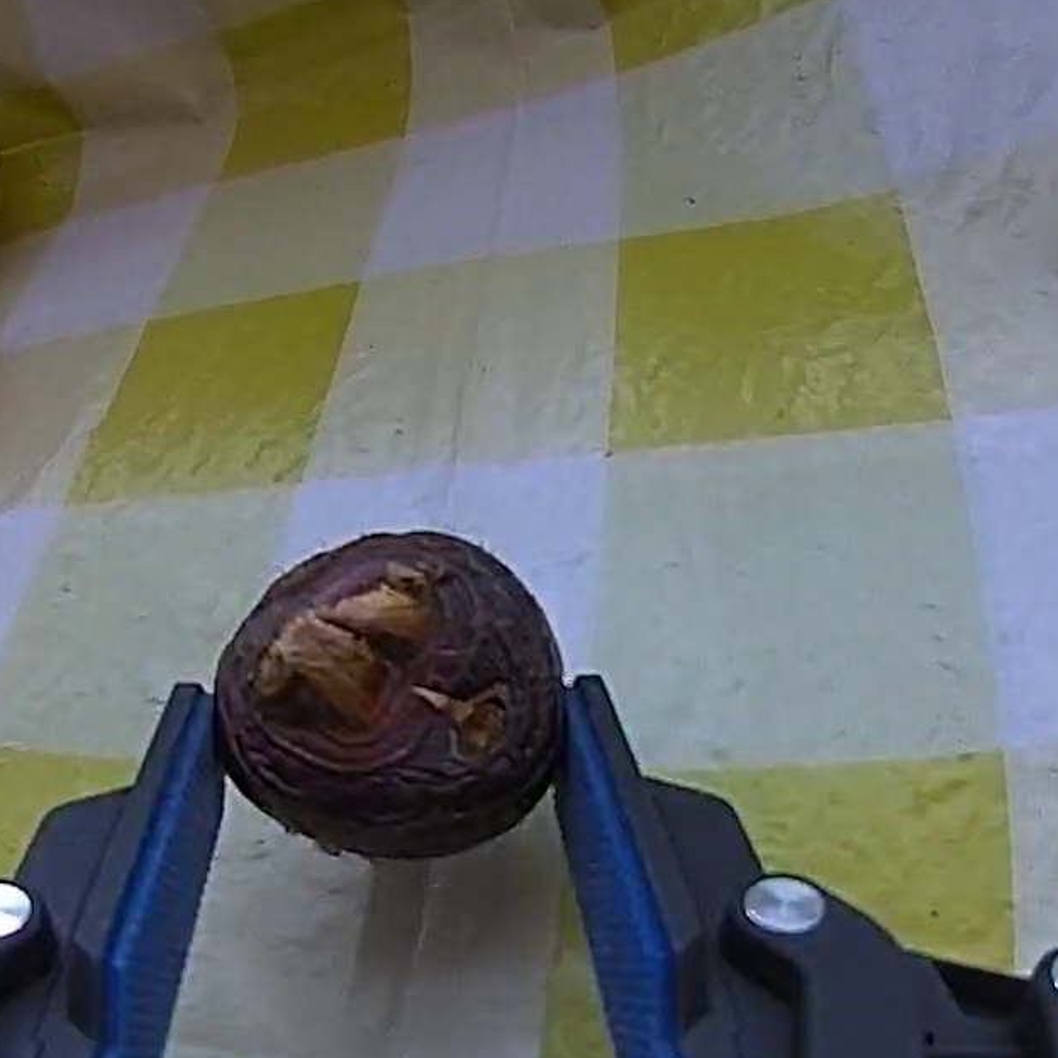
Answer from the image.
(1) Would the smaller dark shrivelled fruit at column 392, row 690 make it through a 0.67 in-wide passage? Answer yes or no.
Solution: No
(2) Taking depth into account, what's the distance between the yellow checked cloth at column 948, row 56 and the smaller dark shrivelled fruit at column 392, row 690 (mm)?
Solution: 169 mm
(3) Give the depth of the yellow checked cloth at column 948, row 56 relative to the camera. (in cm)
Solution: 17.9 cm
